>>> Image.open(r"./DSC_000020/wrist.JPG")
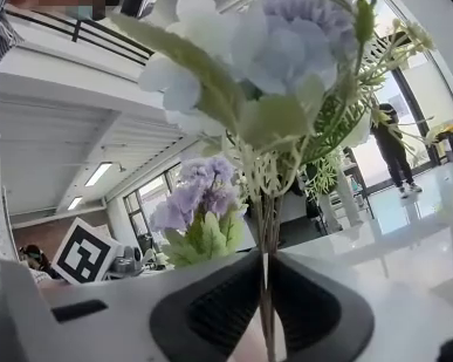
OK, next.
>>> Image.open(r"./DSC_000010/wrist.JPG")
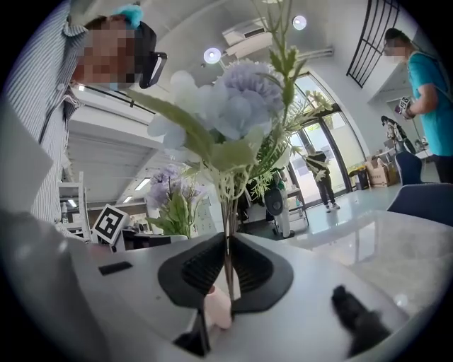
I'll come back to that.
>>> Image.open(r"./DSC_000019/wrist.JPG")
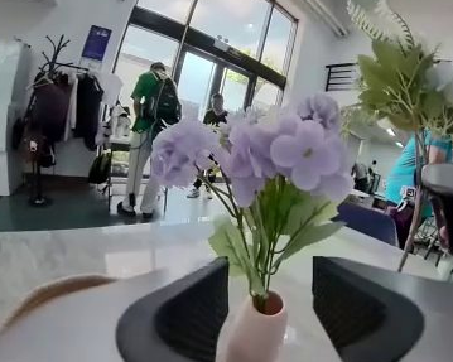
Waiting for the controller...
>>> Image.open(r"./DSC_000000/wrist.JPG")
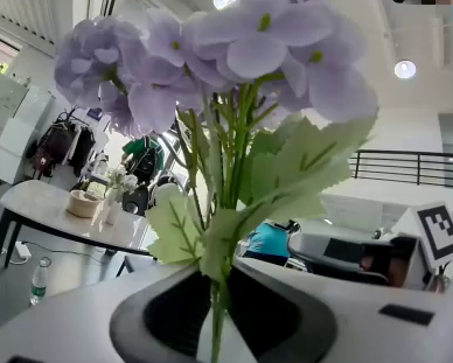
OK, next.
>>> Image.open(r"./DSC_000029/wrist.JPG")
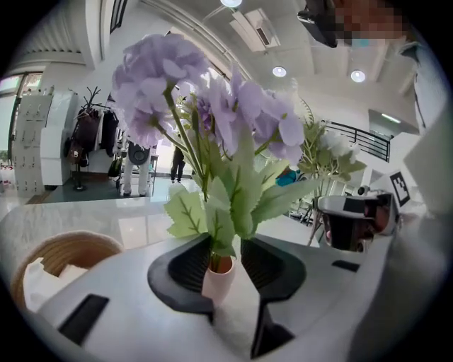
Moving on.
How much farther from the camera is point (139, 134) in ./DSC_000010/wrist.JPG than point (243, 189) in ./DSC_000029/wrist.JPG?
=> 1.37 m
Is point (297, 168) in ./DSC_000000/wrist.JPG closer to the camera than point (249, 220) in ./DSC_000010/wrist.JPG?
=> yes
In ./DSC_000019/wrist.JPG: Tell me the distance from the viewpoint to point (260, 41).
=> roughly 3.33 m
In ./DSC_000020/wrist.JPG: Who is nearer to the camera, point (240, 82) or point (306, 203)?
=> point (240, 82)
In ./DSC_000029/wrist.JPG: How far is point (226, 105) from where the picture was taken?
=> roughly 0.07 m
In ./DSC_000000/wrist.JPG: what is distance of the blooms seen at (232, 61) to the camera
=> roughly 0.07 m
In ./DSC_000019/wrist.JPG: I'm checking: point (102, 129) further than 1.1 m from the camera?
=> yes
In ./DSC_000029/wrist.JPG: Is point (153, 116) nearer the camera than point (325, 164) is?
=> yes
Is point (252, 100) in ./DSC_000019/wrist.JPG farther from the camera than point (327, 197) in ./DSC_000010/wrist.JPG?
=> yes
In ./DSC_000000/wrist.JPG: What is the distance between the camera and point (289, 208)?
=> roughly 0.09 m
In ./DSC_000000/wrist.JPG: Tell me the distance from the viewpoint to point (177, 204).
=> roughly 0.11 m
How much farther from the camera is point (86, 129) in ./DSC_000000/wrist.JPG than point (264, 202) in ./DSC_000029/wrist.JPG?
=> 2.06 m
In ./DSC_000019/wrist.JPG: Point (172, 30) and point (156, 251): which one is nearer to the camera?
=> point (156, 251)
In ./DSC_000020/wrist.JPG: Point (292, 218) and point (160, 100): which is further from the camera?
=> point (292, 218)
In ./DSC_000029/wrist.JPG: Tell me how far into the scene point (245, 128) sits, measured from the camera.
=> roughly 0.07 m
